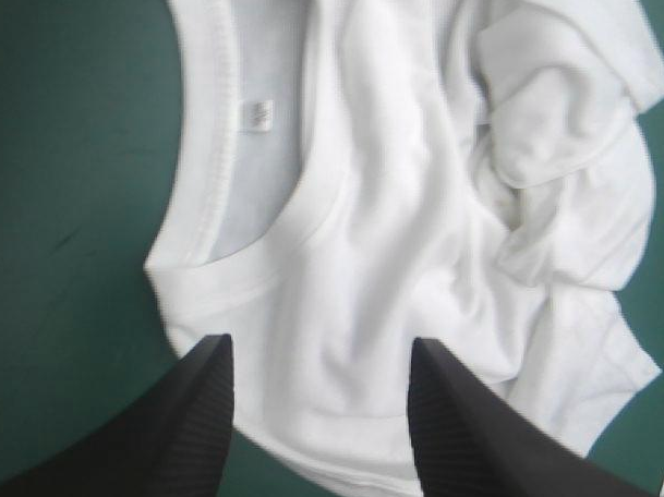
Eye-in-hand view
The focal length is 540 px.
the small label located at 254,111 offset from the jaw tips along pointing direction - 154 millimetres
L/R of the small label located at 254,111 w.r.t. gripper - left
